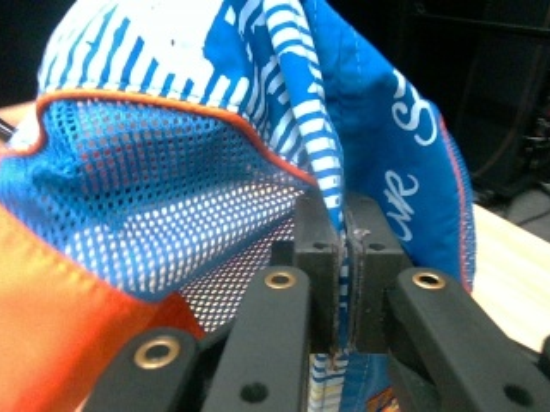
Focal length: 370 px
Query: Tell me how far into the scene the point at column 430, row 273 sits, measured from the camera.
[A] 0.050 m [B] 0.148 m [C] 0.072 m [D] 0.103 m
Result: C
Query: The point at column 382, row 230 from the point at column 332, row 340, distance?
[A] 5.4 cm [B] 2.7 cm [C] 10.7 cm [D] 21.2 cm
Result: B
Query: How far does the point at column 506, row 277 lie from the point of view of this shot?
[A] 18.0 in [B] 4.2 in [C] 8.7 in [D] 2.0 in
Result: A
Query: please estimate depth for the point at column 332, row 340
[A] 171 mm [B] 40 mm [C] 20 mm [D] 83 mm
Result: D
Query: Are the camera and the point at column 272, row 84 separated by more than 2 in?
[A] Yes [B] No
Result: A
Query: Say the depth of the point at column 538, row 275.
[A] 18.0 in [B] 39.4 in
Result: A
